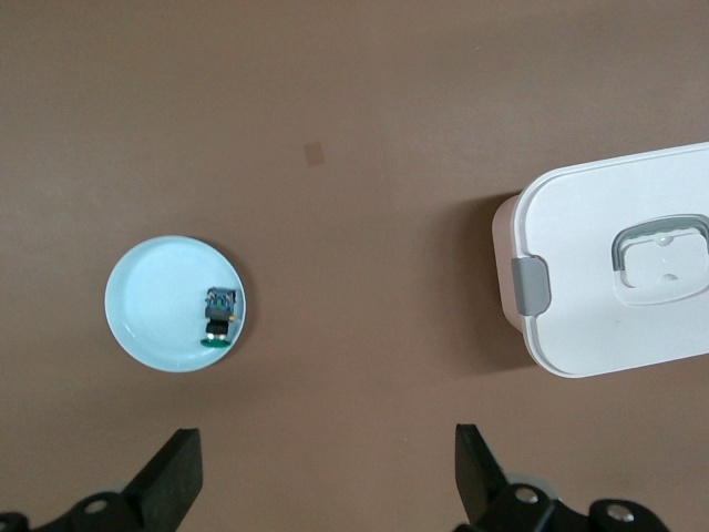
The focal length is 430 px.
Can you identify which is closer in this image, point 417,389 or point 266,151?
point 266,151

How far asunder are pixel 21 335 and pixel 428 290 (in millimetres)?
566

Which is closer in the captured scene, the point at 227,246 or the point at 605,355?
the point at 605,355

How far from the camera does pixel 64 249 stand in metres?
0.575

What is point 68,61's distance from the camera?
0.548m

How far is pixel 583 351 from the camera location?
0.484 meters

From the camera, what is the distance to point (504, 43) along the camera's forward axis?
58.5cm

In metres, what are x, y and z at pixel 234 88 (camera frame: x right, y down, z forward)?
(-0.164, -0.243, 0.567)

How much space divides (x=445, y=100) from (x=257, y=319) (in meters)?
0.401

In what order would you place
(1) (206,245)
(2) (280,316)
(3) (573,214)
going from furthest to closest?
(2) (280,316), (1) (206,245), (3) (573,214)

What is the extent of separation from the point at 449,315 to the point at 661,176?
0.305 meters

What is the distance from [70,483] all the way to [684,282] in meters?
0.845

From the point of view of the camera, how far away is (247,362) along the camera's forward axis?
24.03 inches

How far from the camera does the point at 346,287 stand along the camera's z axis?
1.994ft

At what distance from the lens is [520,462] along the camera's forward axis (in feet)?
2.158

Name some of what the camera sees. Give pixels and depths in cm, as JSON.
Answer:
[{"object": "light blue plate", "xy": [156, 311], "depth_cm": 59.1}, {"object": "small green-capped switch", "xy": [219, 317], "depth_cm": 57.0}, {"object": "white lidded container", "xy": [620, 267], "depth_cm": 47.3}]

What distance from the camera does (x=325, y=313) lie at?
61.0 cm

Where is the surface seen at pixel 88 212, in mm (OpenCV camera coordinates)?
(-362, -79, 571)
